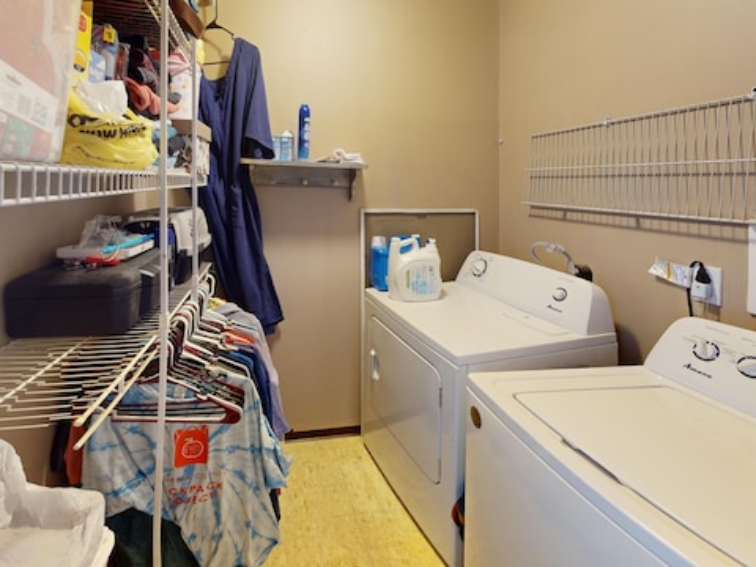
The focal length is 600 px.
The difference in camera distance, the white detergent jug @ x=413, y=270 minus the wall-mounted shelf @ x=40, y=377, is 1.47 meters.
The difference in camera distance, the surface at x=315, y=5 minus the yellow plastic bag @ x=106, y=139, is 1.86 meters.
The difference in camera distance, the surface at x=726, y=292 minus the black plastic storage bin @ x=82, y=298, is 0.59 meters.
